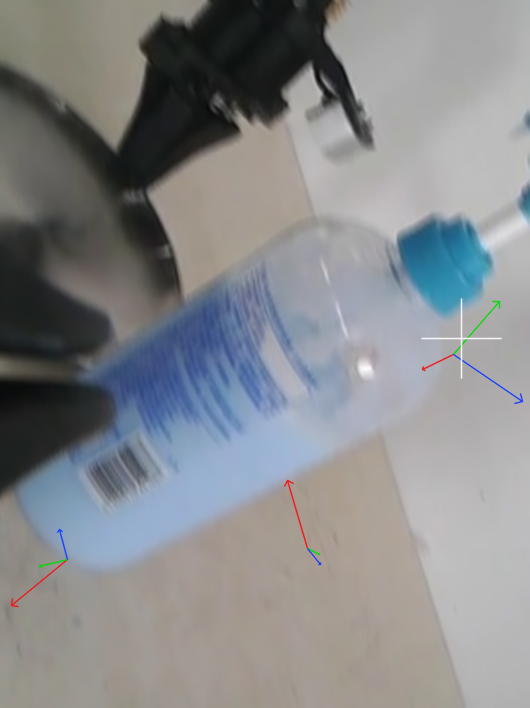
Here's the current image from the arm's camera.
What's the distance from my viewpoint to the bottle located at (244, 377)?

approximately 12.9 inches

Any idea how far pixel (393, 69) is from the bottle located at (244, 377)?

approximately 25.8 inches

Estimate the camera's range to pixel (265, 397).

approximately 12.9 inches

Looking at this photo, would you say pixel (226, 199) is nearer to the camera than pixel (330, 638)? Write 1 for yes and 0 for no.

0

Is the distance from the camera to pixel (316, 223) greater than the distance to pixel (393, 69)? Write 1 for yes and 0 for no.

0

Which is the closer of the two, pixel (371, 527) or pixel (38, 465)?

pixel (38, 465)

